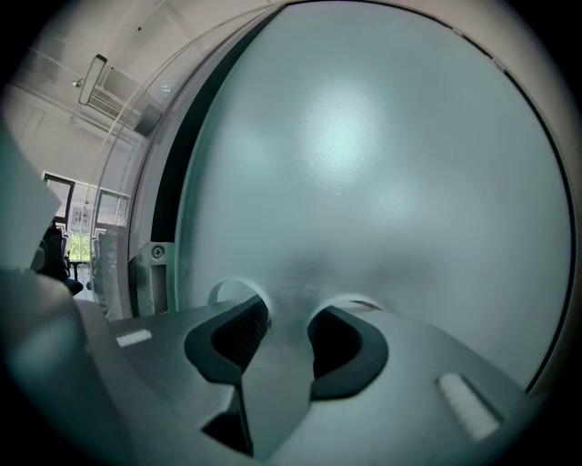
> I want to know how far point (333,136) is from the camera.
91 mm
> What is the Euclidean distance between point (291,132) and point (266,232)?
83 mm
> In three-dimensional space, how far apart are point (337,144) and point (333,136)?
8 mm
